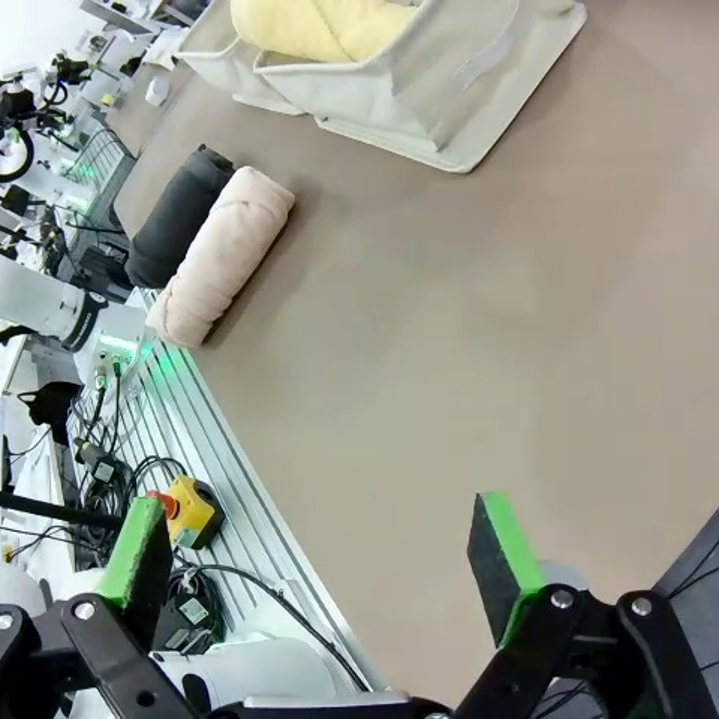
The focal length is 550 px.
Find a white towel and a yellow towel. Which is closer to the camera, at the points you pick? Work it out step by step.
White towel: pixel (243, 225), depth ≈ 55.0 cm
Yellow towel: pixel (322, 30), depth ≈ 41.5 cm
Comparison: 41.5 < 55.0
Closer: yellow towel
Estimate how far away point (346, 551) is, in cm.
39.6
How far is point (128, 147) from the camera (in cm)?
197.8
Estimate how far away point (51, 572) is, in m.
1.01
